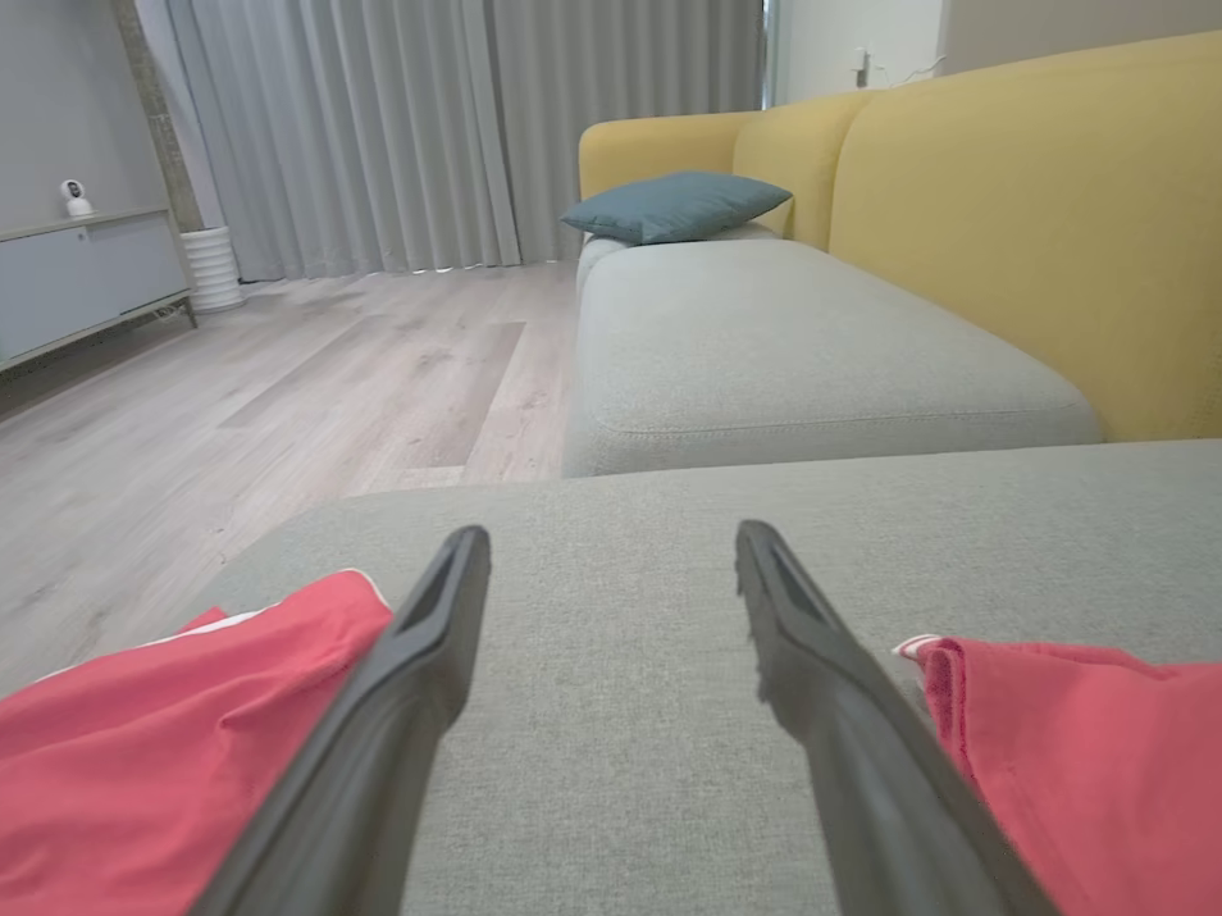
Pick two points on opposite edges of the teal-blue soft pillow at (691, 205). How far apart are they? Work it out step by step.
Real span ≈ 65.1 cm
Opposite edges: (561, 217), (791, 196)
Apparent span = √((791 - 561)² + (217 - 196)²) = 231 px
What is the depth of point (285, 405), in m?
1.730
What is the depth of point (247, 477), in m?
1.347
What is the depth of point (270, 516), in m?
1.186
